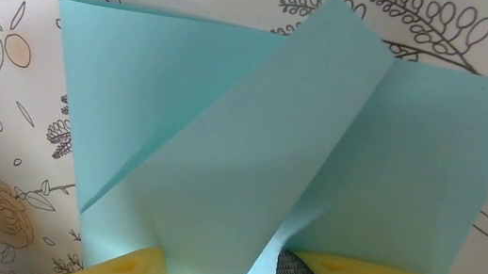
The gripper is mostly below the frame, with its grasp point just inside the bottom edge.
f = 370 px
If I want the fingers aimed exactly at the teal paper at [209, 122], how do I shift them without going forward in mm? Answer in JSON. Positive means left and down.
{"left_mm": 5, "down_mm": -37}
Guess how far the teal paper at [209, 122] is from the lens. (in mm) Answer in JSON.
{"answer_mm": 82}
